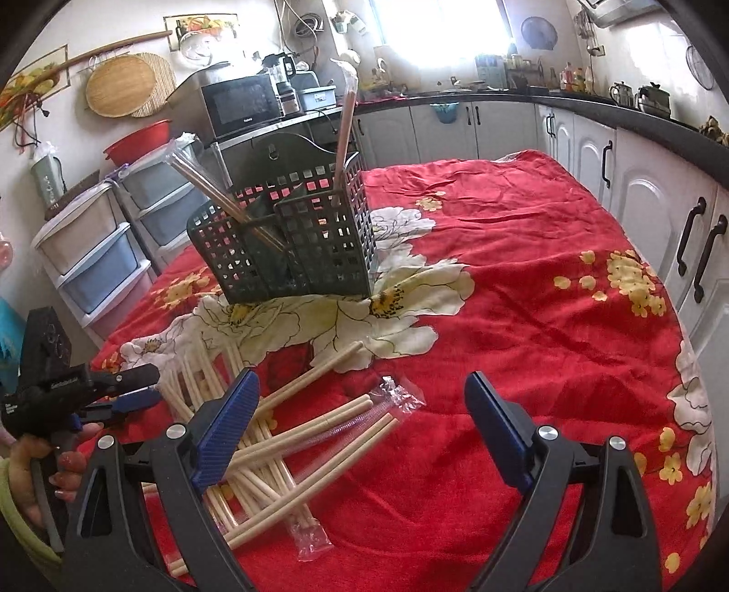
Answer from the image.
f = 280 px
[request] does the surface at (254, 511) exceed 7 centimetres in distance from the camera
[reply] yes
[request] Is the surface at (444, 92) nearer the camera than the surface at (563, 387), or is it the reverse?
[reply] surface at (563, 387)
[request] Okay, how far behind the surface at (283, 408) does the surface at (422, 100) sit, in centimeters?
[reply] 124.7
[request] Guess how far the surface at (150, 294) is from the lens. (Unit: centimeters)
[reply] 39.6
[request] What's the range from the camera to the surface at (587, 407), in centimeters?
[reply] 12.0
[request] need distance the surface at (563, 387) to the surface at (422, 100)
(Unit: centimeters)
[reply] 187.6
[request] What's the spatial distance between the surface at (444, 92) and the surface at (254, 511), in centimeters?
[reply] 212.9
